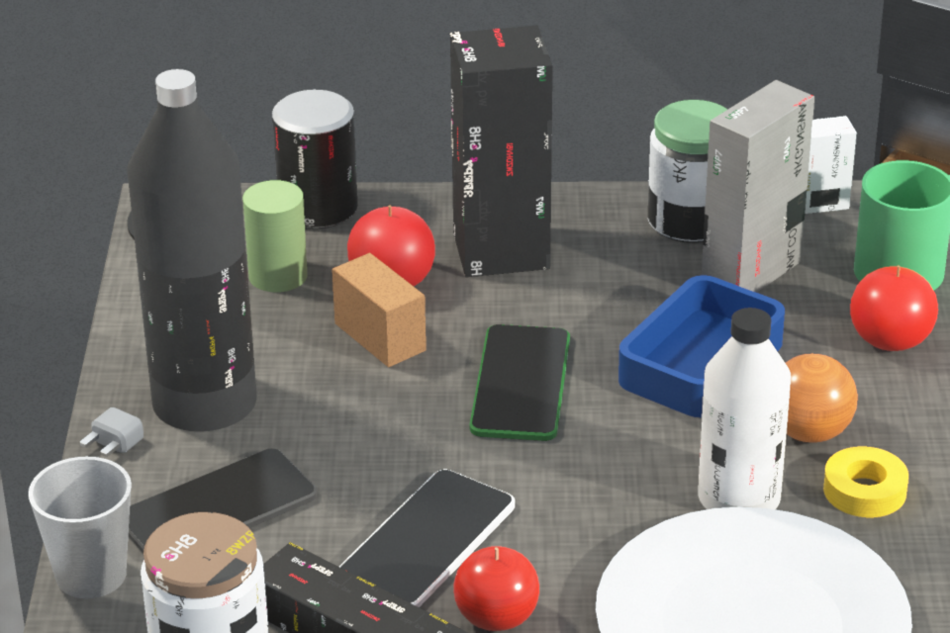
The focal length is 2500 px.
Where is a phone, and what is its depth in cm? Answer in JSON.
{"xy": [521, 383], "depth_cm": 209.9}
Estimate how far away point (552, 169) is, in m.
4.124
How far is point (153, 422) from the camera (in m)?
2.073
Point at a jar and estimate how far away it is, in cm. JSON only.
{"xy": [680, 169], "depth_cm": 223.1}
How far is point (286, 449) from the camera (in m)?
2.043
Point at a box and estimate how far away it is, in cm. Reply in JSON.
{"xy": [757, 187], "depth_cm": 214.2}
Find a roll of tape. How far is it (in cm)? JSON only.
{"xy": [863, 495], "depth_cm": 196.1}
